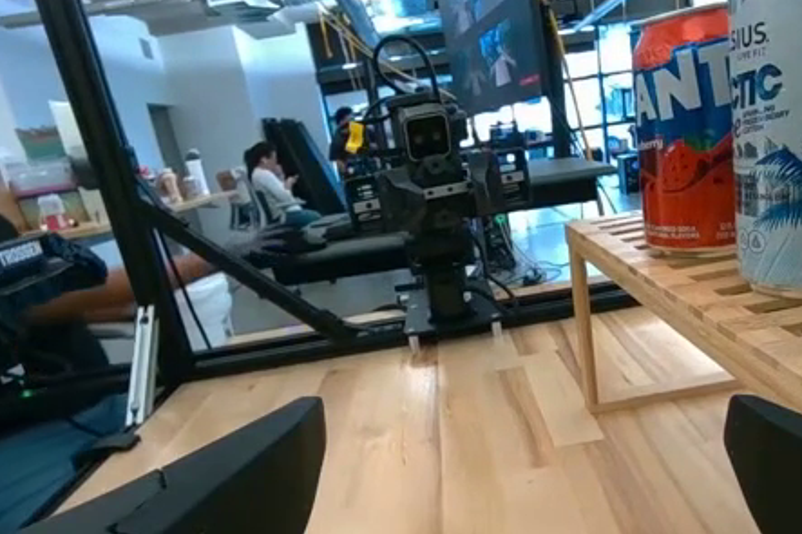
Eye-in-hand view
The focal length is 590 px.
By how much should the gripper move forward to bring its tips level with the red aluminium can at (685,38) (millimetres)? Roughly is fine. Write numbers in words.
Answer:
two hundred thirteen millimetres
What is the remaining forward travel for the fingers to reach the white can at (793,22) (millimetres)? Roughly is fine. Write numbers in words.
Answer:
one hundred twenty-eight millimetres
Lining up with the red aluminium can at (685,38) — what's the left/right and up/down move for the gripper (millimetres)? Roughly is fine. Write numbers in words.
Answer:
right eighty-nine millimetres; up eighty-two millimetres
